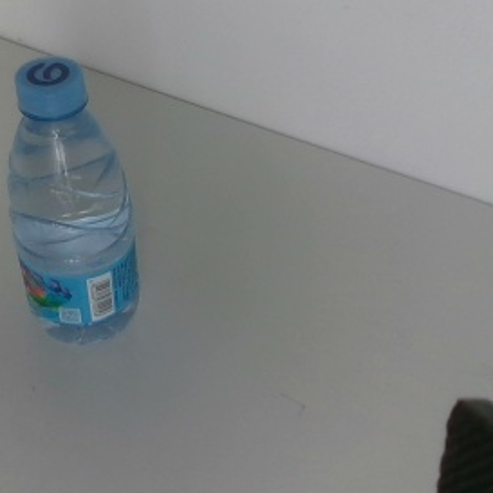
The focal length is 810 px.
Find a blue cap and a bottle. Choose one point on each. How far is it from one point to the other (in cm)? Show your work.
Blue cap: pixel (51, 80), depth ≈ 37.4 cm
Bottle: pixel (71, 210), depth ≈ 40.1 cm
Offset across the image ≈ 5.9 cm
Depth offset = 40.1 − 37.4 = 2.7 cm
Straight-line distance = √(offset across the image² + depth offset²) = √(5.9² + 2.7²) = 6.5 cm
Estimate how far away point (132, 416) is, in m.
0.435
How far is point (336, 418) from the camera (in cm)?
43.0
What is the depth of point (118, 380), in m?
0.454
